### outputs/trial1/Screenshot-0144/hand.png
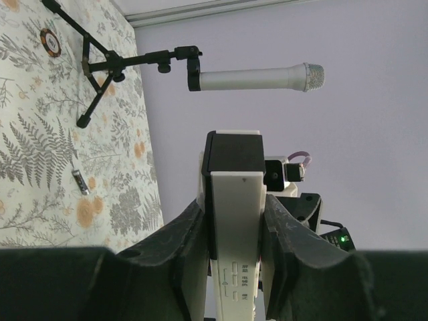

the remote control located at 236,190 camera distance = 10.3 centimeters
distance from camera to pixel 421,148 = 76.3 centimeters
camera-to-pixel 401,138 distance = 77.1 centimeters
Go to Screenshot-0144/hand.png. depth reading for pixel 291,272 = 5.9 centimeters
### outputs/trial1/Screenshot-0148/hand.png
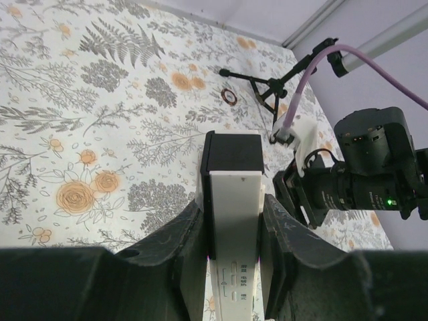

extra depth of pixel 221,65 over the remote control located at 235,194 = 53.9 centimeters
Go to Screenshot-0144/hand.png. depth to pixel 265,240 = 10.6 centimeters
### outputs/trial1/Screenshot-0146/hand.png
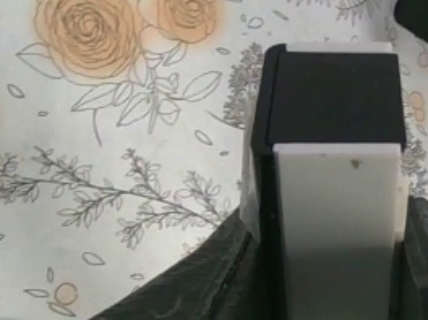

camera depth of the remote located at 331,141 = 9.9 centimeters
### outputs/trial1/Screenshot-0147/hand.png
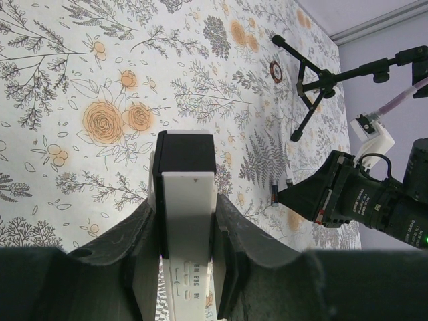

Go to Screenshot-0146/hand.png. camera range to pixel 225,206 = 28.3 centimeters
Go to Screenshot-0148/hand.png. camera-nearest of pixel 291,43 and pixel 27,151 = Pixel 27,151
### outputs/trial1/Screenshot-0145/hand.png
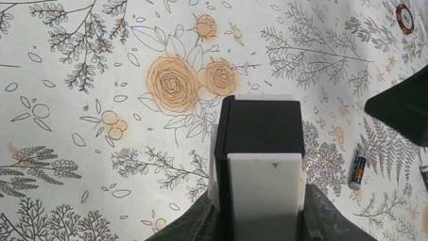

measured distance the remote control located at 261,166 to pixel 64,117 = 16.7 centimeters
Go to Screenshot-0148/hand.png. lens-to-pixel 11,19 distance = 40.5 centimeters
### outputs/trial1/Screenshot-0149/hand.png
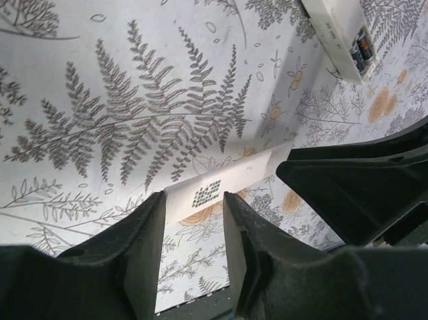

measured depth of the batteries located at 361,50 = 25.1 centimeters
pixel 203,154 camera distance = 21.1 centimeters
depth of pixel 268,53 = 21.2 centimeters
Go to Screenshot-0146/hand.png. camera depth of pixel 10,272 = 23.7 centimeters
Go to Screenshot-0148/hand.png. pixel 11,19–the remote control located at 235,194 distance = 45.3 centimeters
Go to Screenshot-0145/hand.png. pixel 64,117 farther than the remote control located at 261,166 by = 13.8 centimeters
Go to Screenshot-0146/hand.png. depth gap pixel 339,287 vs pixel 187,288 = 2.0 centimeters
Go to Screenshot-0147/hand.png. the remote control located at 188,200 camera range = 10.5 centimeters
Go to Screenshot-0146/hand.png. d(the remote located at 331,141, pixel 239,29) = 20.1 centimeters
